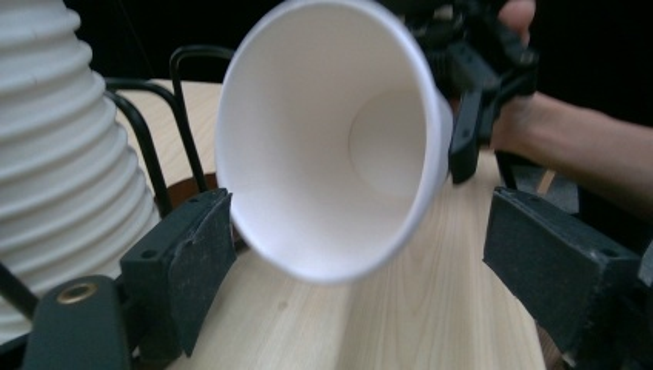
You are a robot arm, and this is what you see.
Tell me if the cup located at (331, 139) is beyond 9 centimetres from the camera. (yes/no)
Answer:
yes
Tell me if the surface at (291, 228) is beyond 8 centimetres from the camera. (yes/no)
Answer:
yes
Tell me if the surface at (330, 211) is beyond 6 centimetres from the camera. (yes/no)
Answer:
yes
Tell me if the surface at (342, 70) is beyond 20 centimetres from the camera. (yes/no)
Answer:
no
Tell me if the surface at (168, 151) is beyond 50 centimetres from the camera. (yes/no)
Answer:
no
Tell me if the surface at (264, 350) is beyond 10 centimetres from the camera. (yes/no)
Answer:
yes
Please tell me the depth of the surface at (501, 285) as seen from the camera.
Answer:
22.3 centimetres
distance from the surface at (264, 350) to the cup located at (331, 139)?
Answer:
12.6 centimetres
